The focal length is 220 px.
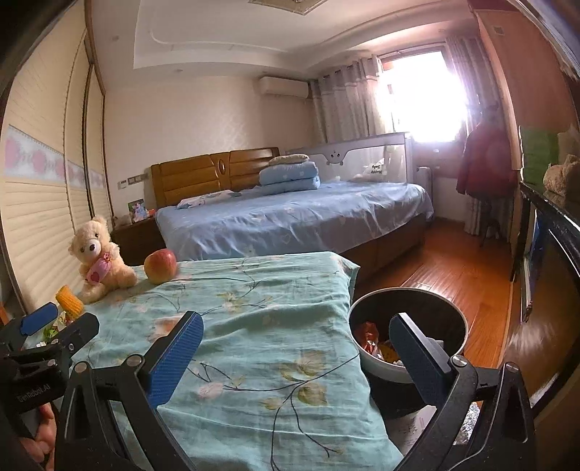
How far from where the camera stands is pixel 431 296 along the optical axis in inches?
13.69

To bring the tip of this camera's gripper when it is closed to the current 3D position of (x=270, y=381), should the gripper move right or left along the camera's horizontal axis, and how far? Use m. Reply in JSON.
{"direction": "left", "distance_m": 0.027}

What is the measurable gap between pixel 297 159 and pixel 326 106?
1.689 metres

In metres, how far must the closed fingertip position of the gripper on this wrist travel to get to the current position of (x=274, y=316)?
0.202

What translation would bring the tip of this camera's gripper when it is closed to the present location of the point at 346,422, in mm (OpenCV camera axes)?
(46, 118, 22)

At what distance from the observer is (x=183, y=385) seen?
205 millimetres

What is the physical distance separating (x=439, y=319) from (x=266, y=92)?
3337 millimetres

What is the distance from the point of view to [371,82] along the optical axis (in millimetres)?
2094

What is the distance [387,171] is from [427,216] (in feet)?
1.792

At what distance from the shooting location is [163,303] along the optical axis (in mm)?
397

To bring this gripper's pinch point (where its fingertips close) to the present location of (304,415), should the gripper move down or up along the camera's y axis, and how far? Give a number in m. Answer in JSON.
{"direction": "down", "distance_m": 0.118}

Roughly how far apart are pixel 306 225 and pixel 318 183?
127.4 centimetres

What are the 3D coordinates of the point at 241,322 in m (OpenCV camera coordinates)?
(-0.079, 0.110, 0.316)

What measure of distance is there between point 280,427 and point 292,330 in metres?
0.149

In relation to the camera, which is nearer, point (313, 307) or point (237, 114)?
point (313, 307)

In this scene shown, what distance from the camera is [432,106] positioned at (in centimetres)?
178.7

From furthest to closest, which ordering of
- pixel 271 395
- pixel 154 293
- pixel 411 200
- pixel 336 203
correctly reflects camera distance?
pixel 411 200
pixel 336 203
pixel 154 293
pixel 271 395

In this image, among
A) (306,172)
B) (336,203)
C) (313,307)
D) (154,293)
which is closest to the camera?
(313,307)

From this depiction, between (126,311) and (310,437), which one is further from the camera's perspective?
(126,311)

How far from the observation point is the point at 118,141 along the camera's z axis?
5.721 feet

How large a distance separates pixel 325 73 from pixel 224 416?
12.220 ft

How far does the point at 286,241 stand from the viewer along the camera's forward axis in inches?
31.86

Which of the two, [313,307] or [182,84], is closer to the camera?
[313,307]

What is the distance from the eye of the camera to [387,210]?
1188 millimetres

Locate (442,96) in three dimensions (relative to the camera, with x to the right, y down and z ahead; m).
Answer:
(1.630, -1.681, 1.630)

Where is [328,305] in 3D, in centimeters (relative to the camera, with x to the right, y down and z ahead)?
(5.1, 8.3, 31.9)

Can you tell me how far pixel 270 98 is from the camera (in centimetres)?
274.4
